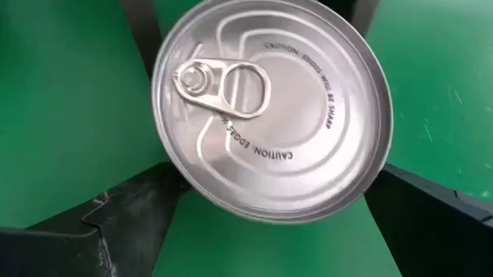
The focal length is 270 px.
Operator: In the end effector frame, what up/down move lines me up with the lid @ column 273, row 102?
1) 3.3 cm up
2) 3.3 cm down
Robot: 1)
Operator: Relative to the gripper, how far over to the left or right is the lid @ column 273, row 102?
Robot: 0.3 cm to the left.
